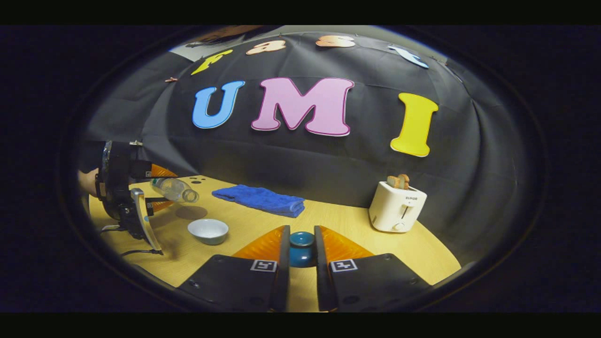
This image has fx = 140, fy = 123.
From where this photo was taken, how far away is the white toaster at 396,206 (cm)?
Roughly 30.2 cm.

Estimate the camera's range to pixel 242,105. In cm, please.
Roughly 49.7 cm.

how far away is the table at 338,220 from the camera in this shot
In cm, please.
Roughly 41.8 cm.

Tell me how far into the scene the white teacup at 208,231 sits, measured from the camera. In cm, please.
Roughly 23.9 cm.

